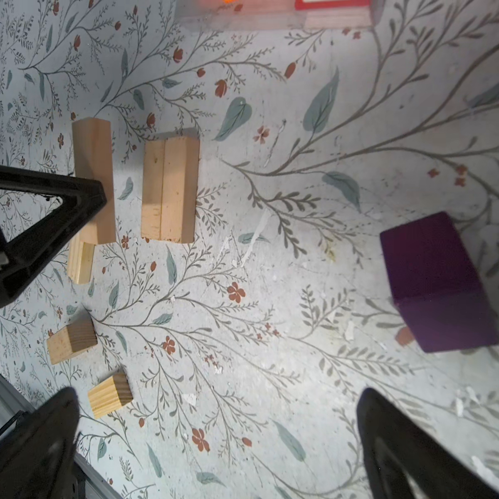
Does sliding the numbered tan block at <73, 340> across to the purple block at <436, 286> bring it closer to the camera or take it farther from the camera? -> closer
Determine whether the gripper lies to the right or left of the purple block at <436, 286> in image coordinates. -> left
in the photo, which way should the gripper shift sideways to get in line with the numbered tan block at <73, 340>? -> left
